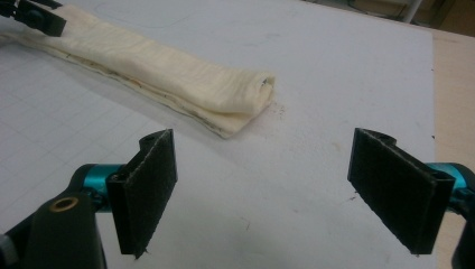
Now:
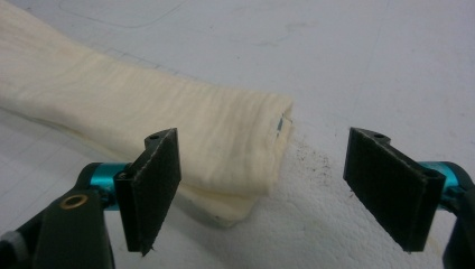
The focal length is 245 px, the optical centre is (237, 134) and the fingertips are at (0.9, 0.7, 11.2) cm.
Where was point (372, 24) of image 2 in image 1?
[325, 38]
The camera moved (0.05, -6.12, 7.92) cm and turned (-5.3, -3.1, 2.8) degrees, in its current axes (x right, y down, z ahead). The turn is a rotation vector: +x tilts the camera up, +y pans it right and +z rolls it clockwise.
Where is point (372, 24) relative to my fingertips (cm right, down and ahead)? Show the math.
In image 1: (325, 38)
Lens distortion: small
Without the rotation = (325, 38) rotated by (5.3, 3.1, -2.8) degrees = (339, 3)
Disparity in x = 339 - 372 = -33 px
Pixels from centre = 339 - 237 = 102 px
Depth = (focal length × move right - pixels from centre × move ahead) / disparity = (245 × 0.05 - 102 × 7.92) / (-33) = (12.25 - 807.84) / (-33) = -795.59 / (-33) = 24.1 cm
Right of the camera ≈ 13.5 cm
Down from the camera ≈ -11.0 cm
From the fingertips = (right, down, depth) - fingertips = (13.5, -11.0, 24.1) - (0.9, 0.7, 11.2) = (12.6, -11.7, 12.9) cm
Between the fingers? no
